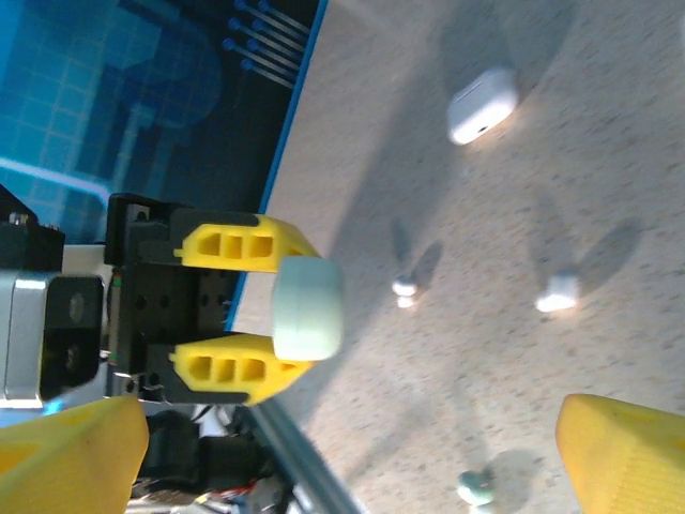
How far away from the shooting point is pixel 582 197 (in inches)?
9.59

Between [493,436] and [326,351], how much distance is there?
159 mm

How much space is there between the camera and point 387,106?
46.2 cm

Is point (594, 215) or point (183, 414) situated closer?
point (594, 215)

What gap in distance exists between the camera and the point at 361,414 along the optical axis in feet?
1.211

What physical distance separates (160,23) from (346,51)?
1.071ft

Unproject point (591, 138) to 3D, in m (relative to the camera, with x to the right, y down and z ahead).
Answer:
(0.147, -0.073, 0.247)

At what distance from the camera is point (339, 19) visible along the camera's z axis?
0.659m

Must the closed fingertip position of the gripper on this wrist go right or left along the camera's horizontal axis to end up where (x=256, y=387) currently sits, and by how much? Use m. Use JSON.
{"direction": "left", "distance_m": 0.039}

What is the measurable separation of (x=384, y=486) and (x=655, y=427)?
28.9 centimetres

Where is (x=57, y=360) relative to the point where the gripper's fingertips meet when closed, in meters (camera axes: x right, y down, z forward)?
(-0.094, -0.003, 0.041)

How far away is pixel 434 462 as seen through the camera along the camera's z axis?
28.8 centimetres

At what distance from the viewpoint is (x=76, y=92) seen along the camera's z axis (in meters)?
0.640

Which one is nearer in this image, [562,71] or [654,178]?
[654,178]

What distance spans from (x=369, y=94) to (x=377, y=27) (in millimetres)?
104

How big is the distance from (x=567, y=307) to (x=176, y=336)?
209 mm

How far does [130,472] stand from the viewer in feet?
0.287

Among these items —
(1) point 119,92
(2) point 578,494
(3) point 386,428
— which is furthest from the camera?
(1) point 119,92

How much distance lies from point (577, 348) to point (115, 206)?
9.67 inches

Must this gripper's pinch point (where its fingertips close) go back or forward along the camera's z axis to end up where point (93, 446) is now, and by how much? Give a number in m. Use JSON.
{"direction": "back", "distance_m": 0.017}

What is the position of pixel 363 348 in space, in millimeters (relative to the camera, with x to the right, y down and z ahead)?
(18, 81, 390)

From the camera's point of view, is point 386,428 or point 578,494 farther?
point 386,428

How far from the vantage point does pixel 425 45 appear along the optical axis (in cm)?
42.7

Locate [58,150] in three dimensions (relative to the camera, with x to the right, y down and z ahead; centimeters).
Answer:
(-44.0, -17.1, 63.9)

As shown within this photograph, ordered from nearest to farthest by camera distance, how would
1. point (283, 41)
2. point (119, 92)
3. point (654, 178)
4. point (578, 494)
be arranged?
point (578, 494) < point (654, 178) < point (119, 92) < point (283, 41)

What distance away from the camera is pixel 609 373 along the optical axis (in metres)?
0.208

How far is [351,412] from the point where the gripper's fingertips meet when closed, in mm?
305
